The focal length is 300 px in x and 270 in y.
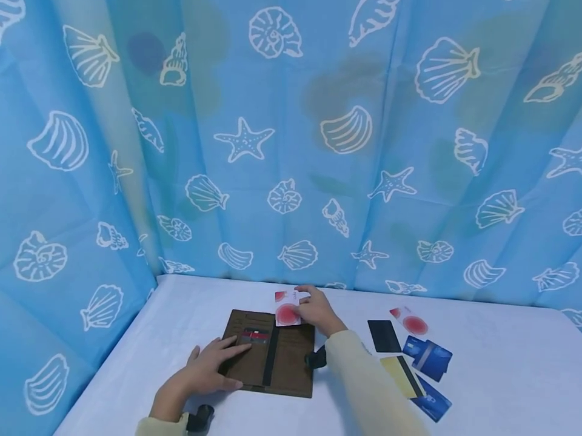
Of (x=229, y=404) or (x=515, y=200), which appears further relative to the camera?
(x=515, y=200)

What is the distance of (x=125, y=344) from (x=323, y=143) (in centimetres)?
59.4

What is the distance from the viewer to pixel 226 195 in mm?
619

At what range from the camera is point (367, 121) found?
0.516 metres

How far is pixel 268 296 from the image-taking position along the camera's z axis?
73.5cm

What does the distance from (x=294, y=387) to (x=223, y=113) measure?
0.557m

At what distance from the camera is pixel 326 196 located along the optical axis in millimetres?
625

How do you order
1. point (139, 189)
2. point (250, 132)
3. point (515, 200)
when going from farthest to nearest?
1. point (139, 189)
2. point (515, 200)
3. point (250, 132)

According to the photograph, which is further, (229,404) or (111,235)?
(111,235)

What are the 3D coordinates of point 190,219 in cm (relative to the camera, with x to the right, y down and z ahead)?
(-23.1, 0.4, 68.9)

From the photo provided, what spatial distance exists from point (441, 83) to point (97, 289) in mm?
719

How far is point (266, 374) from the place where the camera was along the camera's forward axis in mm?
560

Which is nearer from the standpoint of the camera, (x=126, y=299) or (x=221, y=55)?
(x=221, y=55)

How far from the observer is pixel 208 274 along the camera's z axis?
2.589ft

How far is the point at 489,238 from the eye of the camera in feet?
2.148

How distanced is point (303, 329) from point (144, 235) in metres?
0.452

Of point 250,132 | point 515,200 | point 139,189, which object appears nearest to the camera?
point 250,132

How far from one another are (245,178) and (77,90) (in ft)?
1.038

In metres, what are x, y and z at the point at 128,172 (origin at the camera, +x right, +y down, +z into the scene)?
(-0.349, -0.109, 0.645)

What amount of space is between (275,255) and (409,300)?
1.170ft

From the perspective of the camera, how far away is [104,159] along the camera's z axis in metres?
0.543

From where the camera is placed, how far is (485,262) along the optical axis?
692mm

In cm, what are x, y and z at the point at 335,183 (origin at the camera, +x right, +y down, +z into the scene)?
(8.9, -7.7, 59.9)
